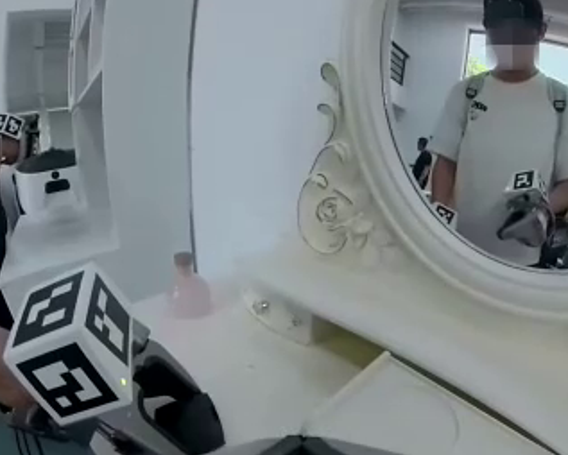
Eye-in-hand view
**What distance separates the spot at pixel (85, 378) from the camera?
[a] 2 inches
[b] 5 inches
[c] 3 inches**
b

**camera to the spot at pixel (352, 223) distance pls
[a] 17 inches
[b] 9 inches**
a

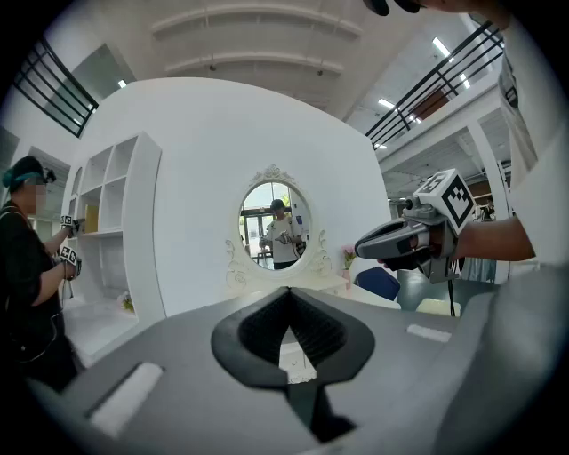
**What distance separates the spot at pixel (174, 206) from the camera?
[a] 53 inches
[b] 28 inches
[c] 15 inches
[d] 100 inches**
b

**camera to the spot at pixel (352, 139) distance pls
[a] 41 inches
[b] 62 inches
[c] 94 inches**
a

